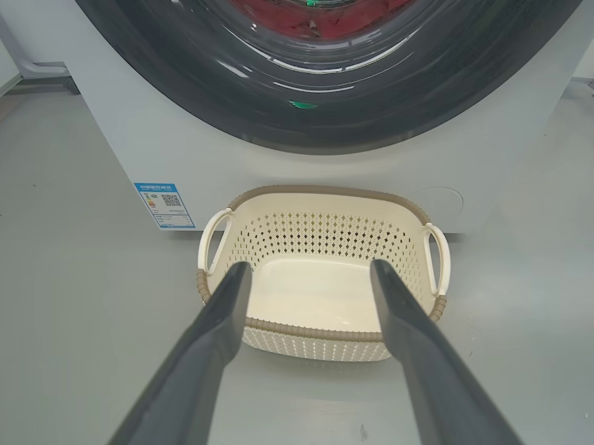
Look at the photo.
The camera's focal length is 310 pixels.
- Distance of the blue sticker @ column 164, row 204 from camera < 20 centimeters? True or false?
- False
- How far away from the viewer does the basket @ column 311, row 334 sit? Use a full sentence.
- The depth at the basket @ column 311, row 334 is 28.6 centimeters.
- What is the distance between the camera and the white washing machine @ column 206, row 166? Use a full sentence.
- From the lens, the white washing machine @ column 206, row 166 is about 41.1 centimeters away.
